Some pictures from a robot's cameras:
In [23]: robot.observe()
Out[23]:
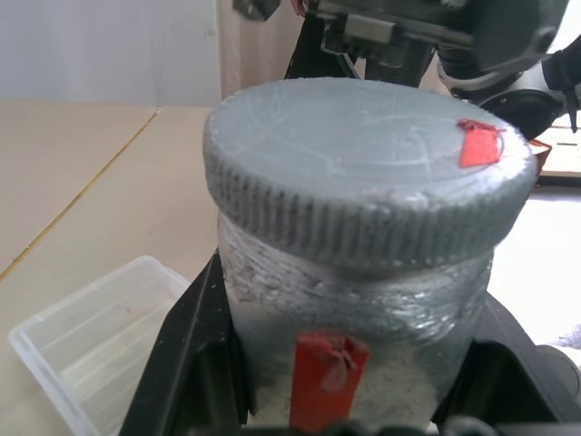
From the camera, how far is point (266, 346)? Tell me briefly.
The z-distance from the camera to point (266, 346) is 0.059 m.

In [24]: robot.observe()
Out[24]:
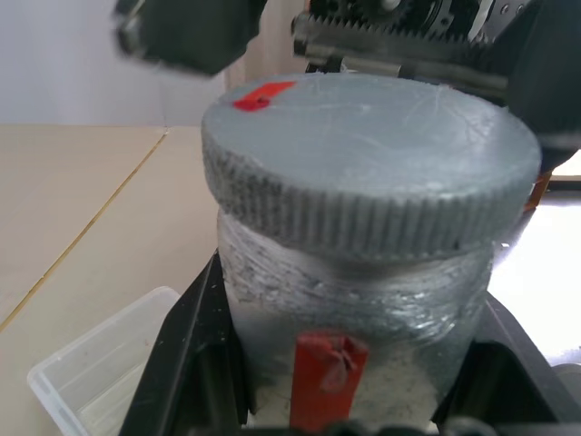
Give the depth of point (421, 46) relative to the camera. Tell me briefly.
Point (421, 46) sits 0.103 m from the camera.

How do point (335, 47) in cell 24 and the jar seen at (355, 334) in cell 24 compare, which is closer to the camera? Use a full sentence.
Comparing point (335, 47) in cell 24 with the jar seen at (355, 334) in cell 24, the nearer to the camera is the jar seen at (355, 334) in cell 24.

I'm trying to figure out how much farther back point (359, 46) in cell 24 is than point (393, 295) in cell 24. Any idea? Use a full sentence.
The extra depth of point (359, 46) in cell 24 over point (393, 295) in cell 24 is 0.055 m.

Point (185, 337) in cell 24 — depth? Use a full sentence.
The camera sees point (185, 337) in cell 24 at a depth of 0.061 m.

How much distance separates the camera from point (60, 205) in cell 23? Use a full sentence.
From the lens, point (60, 205) in cell 23 is about 0.380 m away.

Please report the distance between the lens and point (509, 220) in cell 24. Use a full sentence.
The camera sees point (509, 220) in cell 24 at a depth of 0.053 m.

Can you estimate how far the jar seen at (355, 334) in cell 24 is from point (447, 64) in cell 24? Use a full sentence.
The distance from point (447, 64) in cell 24 to the jar seen at (355, 334) in cell 24 is 0.083 m.

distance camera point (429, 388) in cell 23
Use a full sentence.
In camera coordinates, point (429, 388) in cell 23 has a depth of 0.061 m.

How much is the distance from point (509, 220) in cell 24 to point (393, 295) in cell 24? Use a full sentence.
The distance separating point (509, 220) in cell 24 and point (393, 295) in cell 24 is roughly 0.021 m.

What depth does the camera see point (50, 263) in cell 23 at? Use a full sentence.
The image puts point (50, 263) in cell 23 at a depth of 0.305 m.

